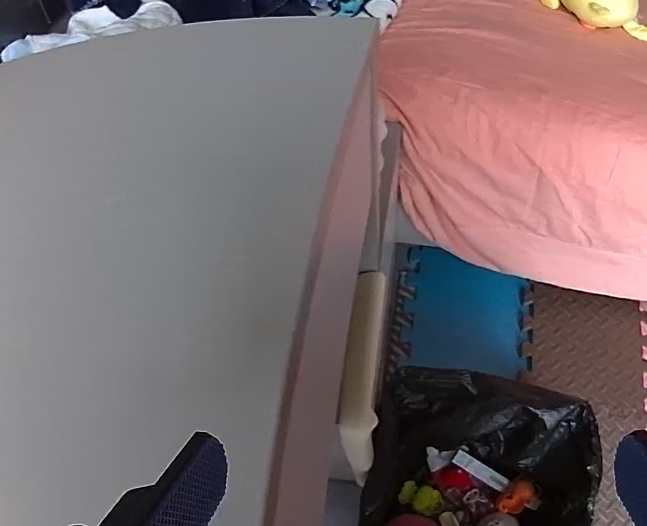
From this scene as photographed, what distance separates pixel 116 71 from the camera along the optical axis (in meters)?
0.310

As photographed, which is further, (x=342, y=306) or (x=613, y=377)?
(x=613, y=377)

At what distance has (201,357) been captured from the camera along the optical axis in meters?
0.180

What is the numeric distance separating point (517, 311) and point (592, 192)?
0.350 meters

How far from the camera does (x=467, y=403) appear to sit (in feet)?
2.173

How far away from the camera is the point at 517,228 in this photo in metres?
0.809

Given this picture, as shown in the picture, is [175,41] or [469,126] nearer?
[175,41]

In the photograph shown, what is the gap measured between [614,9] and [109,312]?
101.3cm

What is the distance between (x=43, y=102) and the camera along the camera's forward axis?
307mm

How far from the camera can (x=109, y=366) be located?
0.182 meters

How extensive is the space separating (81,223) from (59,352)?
2.80 inches

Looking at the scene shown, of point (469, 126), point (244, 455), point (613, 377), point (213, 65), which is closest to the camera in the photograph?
point (244, 455)

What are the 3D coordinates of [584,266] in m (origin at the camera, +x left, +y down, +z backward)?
(-0.510, -0.001, -0.846)

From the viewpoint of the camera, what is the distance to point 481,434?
67.5cm

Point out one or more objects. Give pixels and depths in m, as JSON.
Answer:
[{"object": "black-lined bin", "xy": [565, 433], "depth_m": 0.613}]

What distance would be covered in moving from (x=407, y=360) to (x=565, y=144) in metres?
0.519

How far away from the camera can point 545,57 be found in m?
0.731

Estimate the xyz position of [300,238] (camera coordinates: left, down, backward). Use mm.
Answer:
(10, -11, -205)
